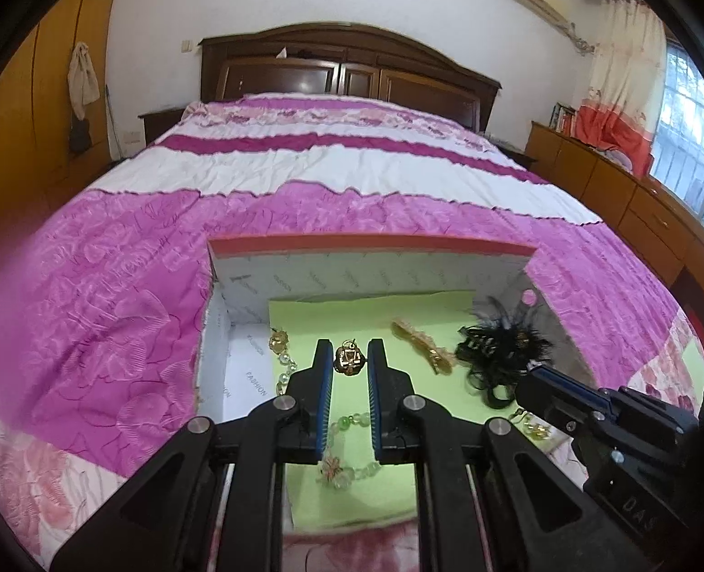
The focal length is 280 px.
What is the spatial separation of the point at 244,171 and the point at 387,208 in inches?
11.35

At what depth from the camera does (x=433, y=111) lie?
1.516 meters

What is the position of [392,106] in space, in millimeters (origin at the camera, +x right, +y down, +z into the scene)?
(225, -975, 1277)

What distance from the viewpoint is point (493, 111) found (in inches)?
64.25

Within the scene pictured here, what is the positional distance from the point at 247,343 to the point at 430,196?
40.0 centimetres

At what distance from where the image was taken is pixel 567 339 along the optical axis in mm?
193

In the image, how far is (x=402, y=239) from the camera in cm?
19.0

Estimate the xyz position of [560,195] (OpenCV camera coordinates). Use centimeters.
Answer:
(75.5, -32.3, 76.2)

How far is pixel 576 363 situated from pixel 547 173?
215.8 centimetres

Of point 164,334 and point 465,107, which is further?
point 465,107

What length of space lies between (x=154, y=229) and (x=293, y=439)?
0.343 metres

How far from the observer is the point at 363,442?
16.1 centimetres

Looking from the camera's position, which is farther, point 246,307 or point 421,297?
point 421,297

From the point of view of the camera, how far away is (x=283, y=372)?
0.191 meters

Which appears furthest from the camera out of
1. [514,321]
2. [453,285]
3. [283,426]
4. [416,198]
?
[416,198]

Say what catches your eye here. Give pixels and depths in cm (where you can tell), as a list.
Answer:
- pale-green bead string [348,464]
- box [371,251]: 19.2 cm
- pearl strand [286,362]
- bed [335,173]: 46.7 cm
- gold pendant [349,360]: 11.9 cm

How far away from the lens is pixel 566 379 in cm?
10.8

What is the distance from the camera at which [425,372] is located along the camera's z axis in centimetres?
20.7
